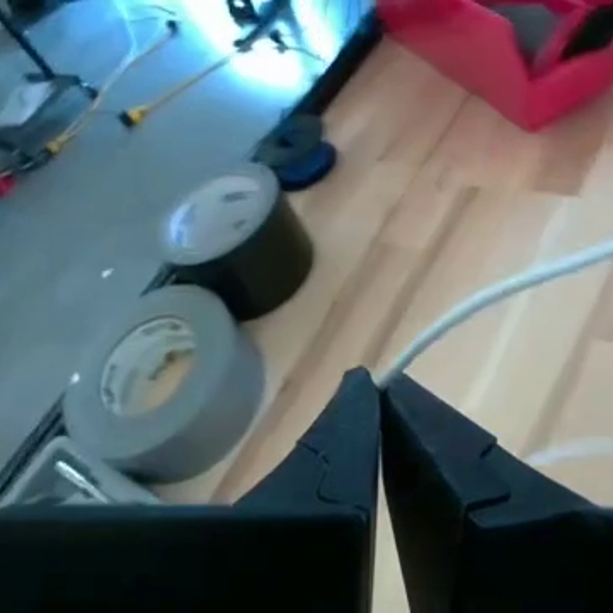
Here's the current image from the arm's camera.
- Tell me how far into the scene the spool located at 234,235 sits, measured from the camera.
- It's 0.40 m away.
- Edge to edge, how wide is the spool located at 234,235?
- Around 0.10 m, I'd say.
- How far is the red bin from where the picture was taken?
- The red bin sits about 0.45 m away.
